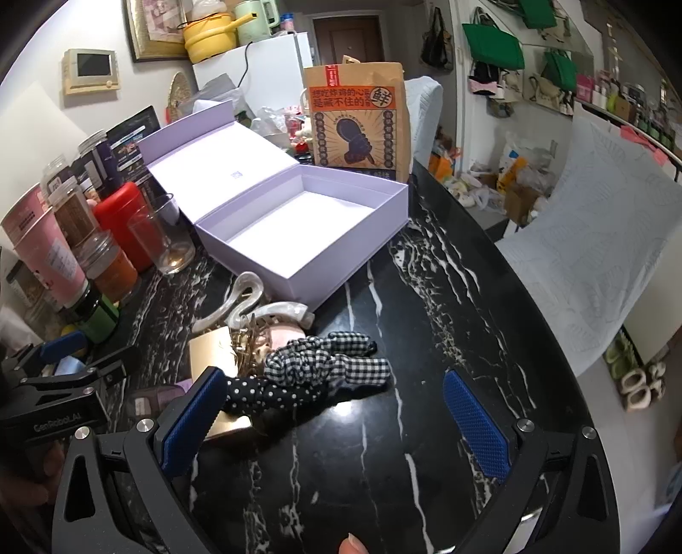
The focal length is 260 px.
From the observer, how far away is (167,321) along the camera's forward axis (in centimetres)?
29.5

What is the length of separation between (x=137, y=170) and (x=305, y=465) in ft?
1.856

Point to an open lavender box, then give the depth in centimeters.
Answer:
[307, 226], 38.6 centimeters

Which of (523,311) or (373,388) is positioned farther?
(523,311)

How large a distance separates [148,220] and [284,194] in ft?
0.790

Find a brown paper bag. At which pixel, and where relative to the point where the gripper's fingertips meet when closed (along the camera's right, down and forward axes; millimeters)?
[358,115], offset (34, -310, 213)

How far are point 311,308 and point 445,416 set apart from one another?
0.541ft

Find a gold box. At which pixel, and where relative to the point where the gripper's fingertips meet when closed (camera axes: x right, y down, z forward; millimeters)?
(211, 354), offset (-109, 19, 76)

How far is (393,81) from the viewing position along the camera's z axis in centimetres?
28.1

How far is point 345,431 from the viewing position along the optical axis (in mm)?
186

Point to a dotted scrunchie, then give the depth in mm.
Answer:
[264,392], 174 mm

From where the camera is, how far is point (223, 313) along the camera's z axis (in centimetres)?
24.6

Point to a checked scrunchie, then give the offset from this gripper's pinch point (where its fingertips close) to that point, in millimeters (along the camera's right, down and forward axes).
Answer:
(333,362), offset (-3, 17, 63)

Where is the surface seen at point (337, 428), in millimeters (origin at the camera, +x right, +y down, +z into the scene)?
(1, 109, 189)

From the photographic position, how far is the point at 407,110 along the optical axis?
13.09 inches

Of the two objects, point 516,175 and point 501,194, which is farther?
point 501,194

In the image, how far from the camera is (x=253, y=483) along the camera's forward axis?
0.160 metres

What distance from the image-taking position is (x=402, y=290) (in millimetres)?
279

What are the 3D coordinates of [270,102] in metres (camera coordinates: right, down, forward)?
(-0.282, -0.808, 0.885)

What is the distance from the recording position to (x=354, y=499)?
14.7 centimetres

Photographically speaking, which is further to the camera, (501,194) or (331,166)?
(501,194)

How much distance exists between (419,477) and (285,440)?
109mm
